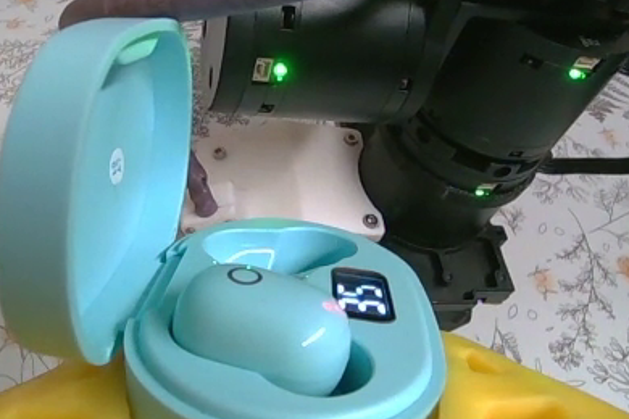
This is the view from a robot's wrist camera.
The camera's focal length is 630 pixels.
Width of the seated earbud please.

0.5 inches

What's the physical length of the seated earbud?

0.8 inches

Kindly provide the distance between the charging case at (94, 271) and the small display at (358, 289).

1.4 inches

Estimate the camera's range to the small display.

3.5 inches

